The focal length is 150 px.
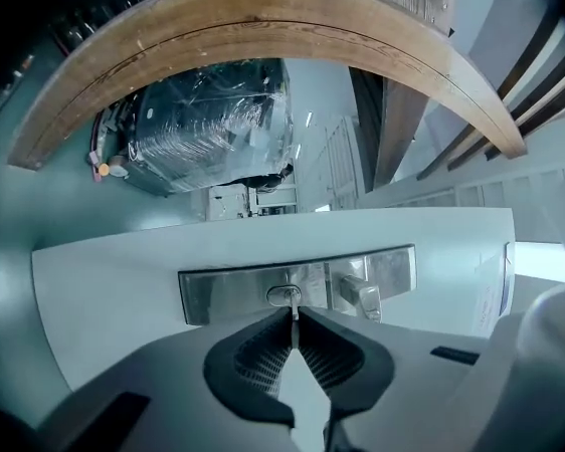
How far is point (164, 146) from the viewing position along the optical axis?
1.948 ft

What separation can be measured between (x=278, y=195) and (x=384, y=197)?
2668 mm

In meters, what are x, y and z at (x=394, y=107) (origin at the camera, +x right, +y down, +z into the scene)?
(0.469, -0.522, 0.466)

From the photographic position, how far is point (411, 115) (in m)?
0.477

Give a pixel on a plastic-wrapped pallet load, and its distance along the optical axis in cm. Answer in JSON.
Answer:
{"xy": [212, 128], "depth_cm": 58.3}

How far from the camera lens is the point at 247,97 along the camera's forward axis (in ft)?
1.706

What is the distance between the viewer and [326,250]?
0.181 meters

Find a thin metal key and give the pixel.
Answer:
(293, 312)

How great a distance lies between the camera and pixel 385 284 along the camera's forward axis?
0.569ft

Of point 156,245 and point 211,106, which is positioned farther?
point 211,106

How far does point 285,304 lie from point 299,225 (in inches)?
3.80

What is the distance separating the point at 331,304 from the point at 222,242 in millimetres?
151

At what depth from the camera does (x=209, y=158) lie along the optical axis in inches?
29.39

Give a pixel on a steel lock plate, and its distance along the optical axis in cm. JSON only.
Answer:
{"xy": [223, 290], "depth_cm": 16.6}

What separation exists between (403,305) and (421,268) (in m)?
0.070

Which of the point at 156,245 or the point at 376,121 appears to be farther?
the point at 376,121

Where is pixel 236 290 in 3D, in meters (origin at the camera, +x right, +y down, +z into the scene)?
(-0.055, 0.076, 0.166)

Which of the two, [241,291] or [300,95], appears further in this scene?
[300,95]

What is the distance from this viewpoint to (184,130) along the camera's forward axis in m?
0.562

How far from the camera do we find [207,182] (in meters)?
1.040
